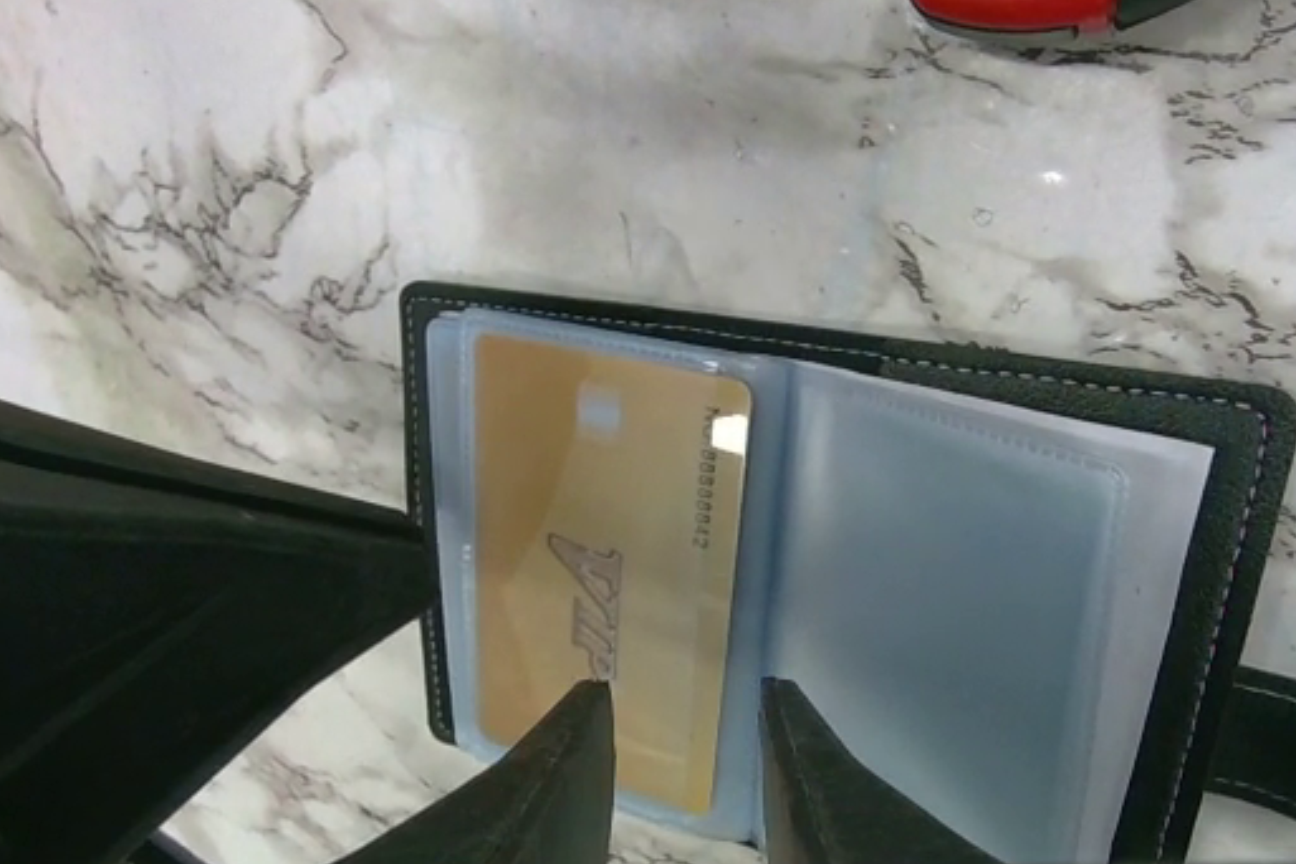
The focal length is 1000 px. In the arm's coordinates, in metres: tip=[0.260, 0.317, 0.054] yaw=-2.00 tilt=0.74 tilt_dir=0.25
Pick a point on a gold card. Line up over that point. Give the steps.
Gold card: at (607, 450)
Spot straight below the gripper: (774, 633)
Offset right in the image ≈ -0.030 m
Offset up in the image ≈ 0.030 m
Image right, in the arm's axes = (cos(yaw), sin(yaw)) = (cos(-2.00), sin(-2.00)) = (-0.416, -0.909)
Image up, in the arm's axes = (-sin(yaw), cos(yaw)) = (0.909, -0.416)
Move = offset right × image right + offset up × image up = -0.030 × (-0.416, -0.909) + 0.030 × (0.909, -0.416) = (0.040, 0.015) m
Goal = tip + move = (0.260, 0.317) + (0.040, 0.015) = (0.300, 0.332) m
Length of the move = √(0.040² + 0.015²) = 0.043 m
Lined up before the move (within 0.02 m)? 0.043 ≥ 0.02, so no
